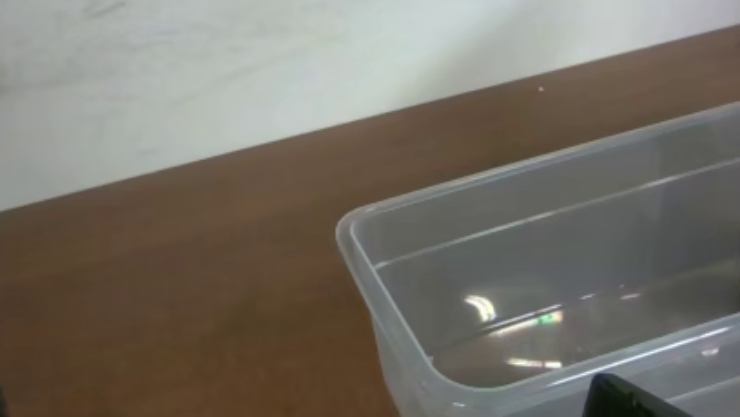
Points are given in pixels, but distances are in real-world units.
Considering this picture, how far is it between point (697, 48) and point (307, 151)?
0.452 m

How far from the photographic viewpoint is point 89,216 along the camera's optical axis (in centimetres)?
53.1

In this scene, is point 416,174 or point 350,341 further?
point 416,174

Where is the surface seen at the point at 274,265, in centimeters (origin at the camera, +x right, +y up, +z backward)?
(-7.1, -4.2, -43.0)

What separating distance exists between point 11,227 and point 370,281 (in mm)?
452

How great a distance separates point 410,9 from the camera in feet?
1.982

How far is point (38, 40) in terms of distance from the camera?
504mm

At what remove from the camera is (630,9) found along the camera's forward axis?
68.3 centimetres

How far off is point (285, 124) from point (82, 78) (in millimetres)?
206

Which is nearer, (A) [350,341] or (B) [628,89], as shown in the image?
(A) [350,341]

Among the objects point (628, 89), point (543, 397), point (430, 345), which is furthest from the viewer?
point (628, 89)

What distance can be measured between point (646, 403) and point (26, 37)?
1.875ft

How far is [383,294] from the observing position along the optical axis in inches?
9.18

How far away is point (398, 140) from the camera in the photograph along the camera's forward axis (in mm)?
586

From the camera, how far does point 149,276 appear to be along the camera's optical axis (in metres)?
0.435

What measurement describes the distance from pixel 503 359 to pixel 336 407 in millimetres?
94

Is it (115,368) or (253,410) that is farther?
(115,368)

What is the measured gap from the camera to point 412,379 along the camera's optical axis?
20.5 centimetres

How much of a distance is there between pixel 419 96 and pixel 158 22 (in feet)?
0.930

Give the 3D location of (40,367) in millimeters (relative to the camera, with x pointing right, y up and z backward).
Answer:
(-214, -104, -362)

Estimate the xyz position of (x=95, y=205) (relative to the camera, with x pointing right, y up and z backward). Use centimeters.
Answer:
(-26.9, 0.3, -54.9)

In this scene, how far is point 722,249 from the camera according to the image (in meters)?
0.380

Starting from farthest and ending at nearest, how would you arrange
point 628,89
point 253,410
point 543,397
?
1. point 628,89
2. point 253,410
3. point 543,397
